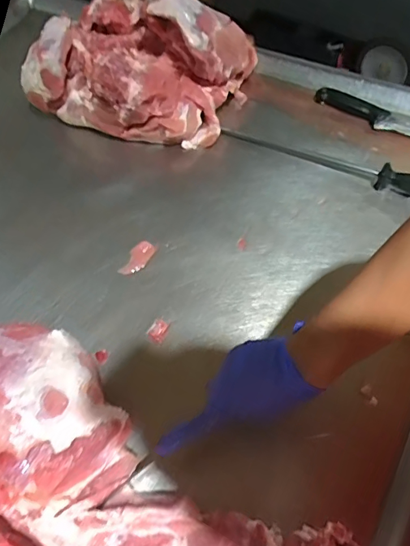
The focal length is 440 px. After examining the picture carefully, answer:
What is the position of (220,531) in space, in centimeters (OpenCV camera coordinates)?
(1.5, 25.6, 43.0)

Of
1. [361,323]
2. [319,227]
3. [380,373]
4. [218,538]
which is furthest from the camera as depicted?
[319,227]

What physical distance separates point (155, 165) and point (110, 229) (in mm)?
146

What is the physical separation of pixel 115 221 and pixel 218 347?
30.1cm

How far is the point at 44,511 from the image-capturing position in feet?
1.409

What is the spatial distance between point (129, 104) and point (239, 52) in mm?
242

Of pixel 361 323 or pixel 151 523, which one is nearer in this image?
pixel 361 323

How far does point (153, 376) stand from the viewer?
580 mm

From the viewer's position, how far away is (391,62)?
1888 millimetres

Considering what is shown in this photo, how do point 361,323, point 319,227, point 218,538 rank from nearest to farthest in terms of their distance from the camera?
1. point 361,323
2. point 218,538
3. point 319,227

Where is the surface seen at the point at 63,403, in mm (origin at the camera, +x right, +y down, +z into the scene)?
(-139, 128, 432)

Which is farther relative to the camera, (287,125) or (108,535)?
(287,125)

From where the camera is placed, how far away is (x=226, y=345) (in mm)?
595

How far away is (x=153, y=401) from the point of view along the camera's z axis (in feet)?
1.859

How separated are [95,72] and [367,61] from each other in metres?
1.574

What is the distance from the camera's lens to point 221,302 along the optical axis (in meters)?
0.630

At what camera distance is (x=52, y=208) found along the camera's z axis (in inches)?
29.67

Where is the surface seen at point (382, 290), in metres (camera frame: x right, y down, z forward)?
(0.145, 0.014, 0.359)

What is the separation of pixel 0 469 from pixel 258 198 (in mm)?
517

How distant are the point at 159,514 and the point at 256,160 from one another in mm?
569

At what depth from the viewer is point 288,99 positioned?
85.0cm

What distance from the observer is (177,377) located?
582mm

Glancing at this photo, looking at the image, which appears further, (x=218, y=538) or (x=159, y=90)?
(x=159, y=90)
